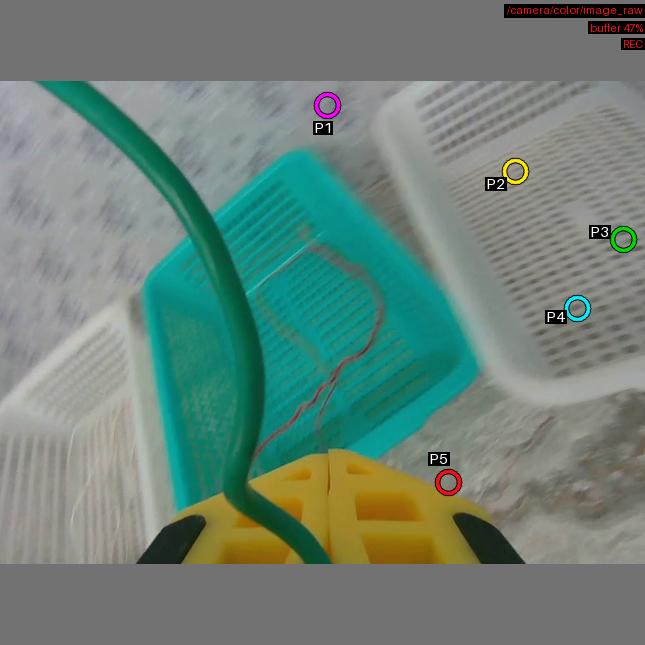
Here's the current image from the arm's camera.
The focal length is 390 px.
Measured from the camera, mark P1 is 44.8 centimetres away.
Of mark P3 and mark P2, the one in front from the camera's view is mark P3.
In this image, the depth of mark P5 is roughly 31.6 centimetres.
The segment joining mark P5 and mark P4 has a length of 17.7 centimetres.
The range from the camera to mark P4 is 31.9 centimetres.
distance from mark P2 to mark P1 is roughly 22.0 centimetres
